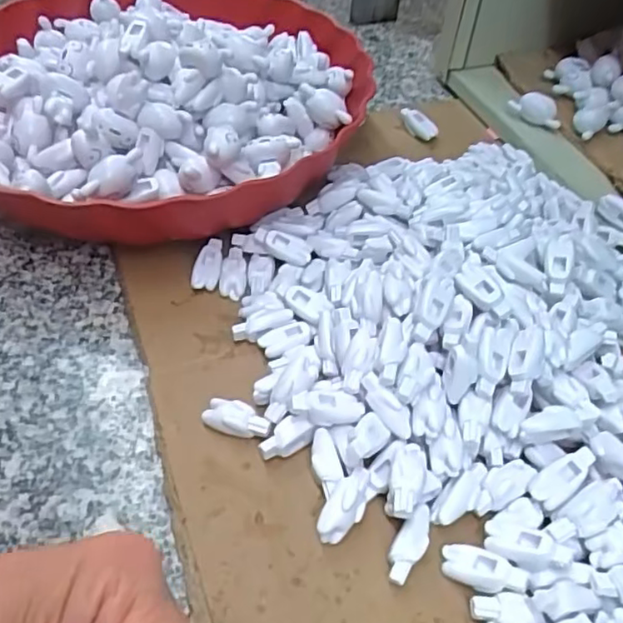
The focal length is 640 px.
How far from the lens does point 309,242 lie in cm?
31.6

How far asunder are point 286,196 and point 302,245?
0.094ft

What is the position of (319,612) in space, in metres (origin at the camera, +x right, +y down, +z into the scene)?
(0.003, 0.103, 0.218)

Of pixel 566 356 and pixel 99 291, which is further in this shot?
pixel 99 291

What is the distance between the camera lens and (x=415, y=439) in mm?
249

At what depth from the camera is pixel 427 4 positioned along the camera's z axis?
0.611 metres

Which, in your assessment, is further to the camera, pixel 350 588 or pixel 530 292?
pixel 530 292

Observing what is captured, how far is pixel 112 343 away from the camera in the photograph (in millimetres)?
293

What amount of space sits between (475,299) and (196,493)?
0.137m

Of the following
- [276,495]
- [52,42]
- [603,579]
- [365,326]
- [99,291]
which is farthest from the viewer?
[52,42]

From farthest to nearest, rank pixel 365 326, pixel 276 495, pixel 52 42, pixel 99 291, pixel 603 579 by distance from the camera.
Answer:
1. pixel 52 42
2. pixel 99 291
3. pixel 365 326
4. pixel 276 495
5. pixel 603 579

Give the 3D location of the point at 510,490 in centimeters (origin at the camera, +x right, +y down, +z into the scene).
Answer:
(7.5, 6.7, 23.9)

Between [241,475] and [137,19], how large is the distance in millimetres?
237

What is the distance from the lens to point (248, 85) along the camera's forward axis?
0.335 m

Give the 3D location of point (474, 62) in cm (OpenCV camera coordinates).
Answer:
(11.6, -17.7, 45.6)

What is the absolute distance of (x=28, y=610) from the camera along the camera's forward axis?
15.6cm

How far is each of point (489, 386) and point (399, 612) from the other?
0.091m

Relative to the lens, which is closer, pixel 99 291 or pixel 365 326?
pixel 365 326

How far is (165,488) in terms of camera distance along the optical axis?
0.246m

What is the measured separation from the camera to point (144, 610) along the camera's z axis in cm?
15.9

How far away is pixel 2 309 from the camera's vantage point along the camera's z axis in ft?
0.989

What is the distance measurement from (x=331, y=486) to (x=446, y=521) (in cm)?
4.3

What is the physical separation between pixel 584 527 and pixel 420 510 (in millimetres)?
57
